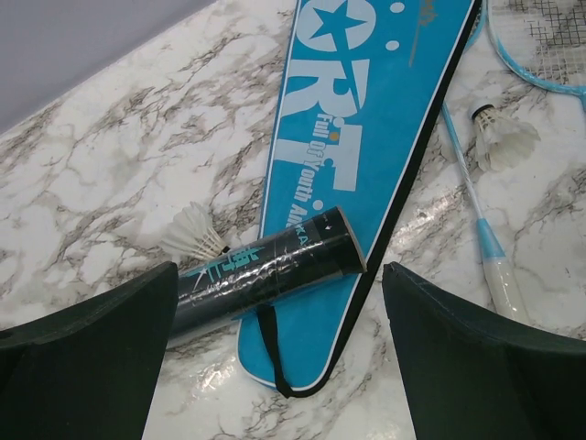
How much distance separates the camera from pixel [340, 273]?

33.2 centimeters

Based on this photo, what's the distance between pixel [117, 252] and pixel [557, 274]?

49.8 centimeters

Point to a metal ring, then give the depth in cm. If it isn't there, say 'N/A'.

N/A

